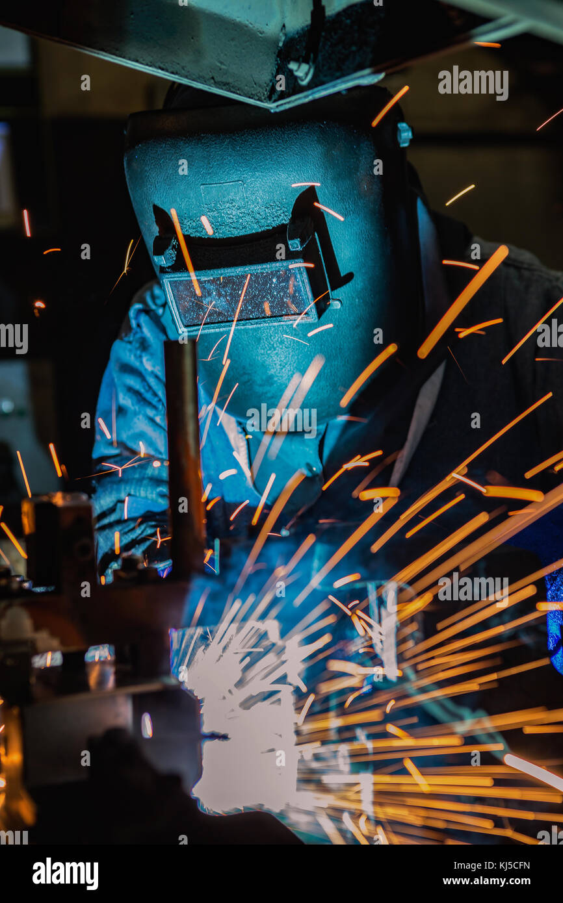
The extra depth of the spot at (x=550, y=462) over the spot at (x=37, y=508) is 321 mm.
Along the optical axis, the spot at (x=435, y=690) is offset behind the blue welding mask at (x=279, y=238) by 106 mm.
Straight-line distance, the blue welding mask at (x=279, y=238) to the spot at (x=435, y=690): 385 mm.
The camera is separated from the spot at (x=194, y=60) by 614 mm.
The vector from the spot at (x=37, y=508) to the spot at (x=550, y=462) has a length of 488 mm.
